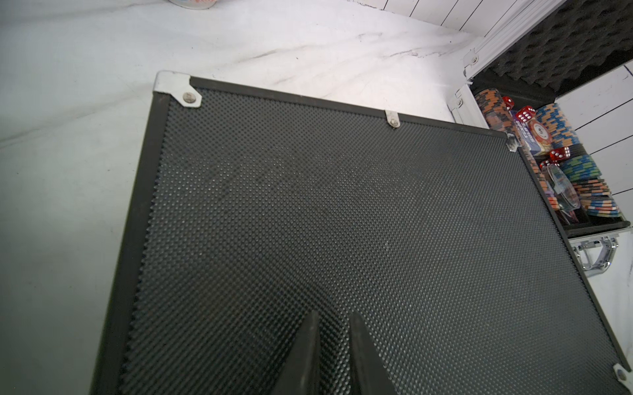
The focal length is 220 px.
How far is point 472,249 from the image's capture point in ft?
0.465

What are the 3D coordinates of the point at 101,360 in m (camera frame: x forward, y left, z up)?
(0.070, 0.070, -0.048)

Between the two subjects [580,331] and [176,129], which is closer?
[176,129]

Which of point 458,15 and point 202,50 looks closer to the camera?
point 202,50

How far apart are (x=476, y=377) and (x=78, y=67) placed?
30.3 cm

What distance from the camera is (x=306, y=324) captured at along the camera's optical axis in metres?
0.085

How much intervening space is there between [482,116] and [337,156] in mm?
244

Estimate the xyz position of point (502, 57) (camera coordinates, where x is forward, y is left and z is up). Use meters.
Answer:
(0.269, -0.219, 0.161)

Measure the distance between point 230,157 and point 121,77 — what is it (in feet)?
0.433

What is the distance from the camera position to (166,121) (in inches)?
4.03

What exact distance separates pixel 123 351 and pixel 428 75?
374mm

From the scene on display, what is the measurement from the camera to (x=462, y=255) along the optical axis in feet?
0.449

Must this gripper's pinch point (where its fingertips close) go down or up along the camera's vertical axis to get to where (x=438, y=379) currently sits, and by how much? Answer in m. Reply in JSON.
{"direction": "down", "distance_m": 0.030}

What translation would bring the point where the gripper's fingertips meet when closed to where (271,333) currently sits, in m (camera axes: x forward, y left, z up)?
(-0.007, 0.020, 0.000)

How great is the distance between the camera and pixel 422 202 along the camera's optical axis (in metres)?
0.142

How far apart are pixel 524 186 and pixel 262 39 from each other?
276 millimetres

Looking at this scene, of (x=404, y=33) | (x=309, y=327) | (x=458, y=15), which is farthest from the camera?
(x=458, y=15)

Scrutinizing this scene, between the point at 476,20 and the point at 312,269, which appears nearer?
the point at 312,269

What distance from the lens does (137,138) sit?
15.0 cm

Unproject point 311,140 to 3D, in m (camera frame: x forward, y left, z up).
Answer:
(0.128, 0.006, 0.031)

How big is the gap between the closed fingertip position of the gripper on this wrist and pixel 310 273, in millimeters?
20

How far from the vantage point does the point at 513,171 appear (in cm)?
19.5

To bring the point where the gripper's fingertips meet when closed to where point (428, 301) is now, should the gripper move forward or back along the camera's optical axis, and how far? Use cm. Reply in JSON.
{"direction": "forward", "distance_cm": 2.2}

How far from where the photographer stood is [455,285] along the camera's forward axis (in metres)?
0.127

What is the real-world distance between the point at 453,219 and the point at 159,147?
0.556ft

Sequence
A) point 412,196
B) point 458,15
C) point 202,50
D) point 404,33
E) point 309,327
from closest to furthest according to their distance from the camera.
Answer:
1. point 309,327
2. point 412,196
3. point 202,50
4. point 404,33
5. point 458,15

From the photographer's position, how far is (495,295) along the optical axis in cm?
13.5
